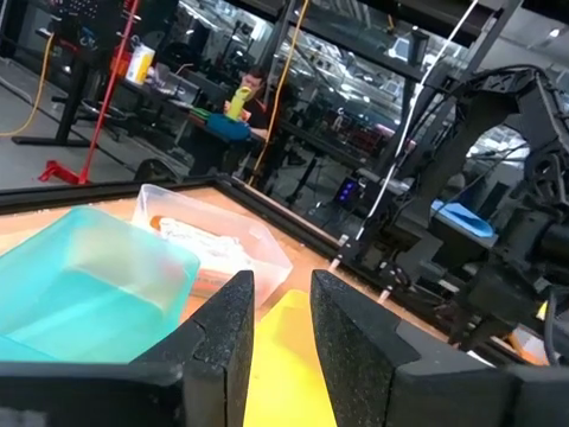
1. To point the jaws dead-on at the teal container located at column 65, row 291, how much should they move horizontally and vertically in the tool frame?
174 millimetres left, then 126 millimetres down
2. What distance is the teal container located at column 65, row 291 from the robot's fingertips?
298 millimetres
